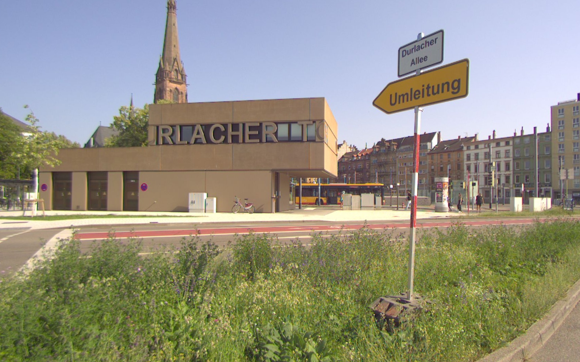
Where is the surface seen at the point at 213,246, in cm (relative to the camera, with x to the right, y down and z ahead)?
(-194, 162, 936)

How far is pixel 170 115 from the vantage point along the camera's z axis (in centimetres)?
2633

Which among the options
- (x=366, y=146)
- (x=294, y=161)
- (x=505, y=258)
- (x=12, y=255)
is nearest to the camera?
(x=366, y=146)

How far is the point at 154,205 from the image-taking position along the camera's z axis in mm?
26463

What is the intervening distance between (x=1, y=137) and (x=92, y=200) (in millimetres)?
71445

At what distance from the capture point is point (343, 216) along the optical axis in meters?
21.2

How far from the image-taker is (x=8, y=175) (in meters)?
81.7

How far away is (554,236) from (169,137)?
2399 centimetres

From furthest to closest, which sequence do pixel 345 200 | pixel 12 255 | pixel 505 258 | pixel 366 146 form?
1. pixel 345 200
2. pixel 12 255
3. pixel 505 258
4. pixel 366 146

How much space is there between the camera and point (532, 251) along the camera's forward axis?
7.20 meters

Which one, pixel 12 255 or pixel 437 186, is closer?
pixel 12 255

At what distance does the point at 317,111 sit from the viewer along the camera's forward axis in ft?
78.6

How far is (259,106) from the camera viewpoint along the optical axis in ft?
81.6

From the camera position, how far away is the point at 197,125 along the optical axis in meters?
25.9

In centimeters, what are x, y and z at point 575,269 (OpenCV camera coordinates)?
(501, 150, 598)

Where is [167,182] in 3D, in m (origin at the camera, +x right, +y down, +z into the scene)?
(-8.68, 0.09, 26.22)

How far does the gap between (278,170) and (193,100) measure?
7.63m

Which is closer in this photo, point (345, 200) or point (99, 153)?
point (99, 153)

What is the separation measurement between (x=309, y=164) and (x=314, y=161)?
1.25 feet

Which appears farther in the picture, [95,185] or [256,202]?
[95,185]

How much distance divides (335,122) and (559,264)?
26999mm

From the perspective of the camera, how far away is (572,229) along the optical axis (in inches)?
318

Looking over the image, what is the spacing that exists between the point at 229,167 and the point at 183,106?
546 centimetres
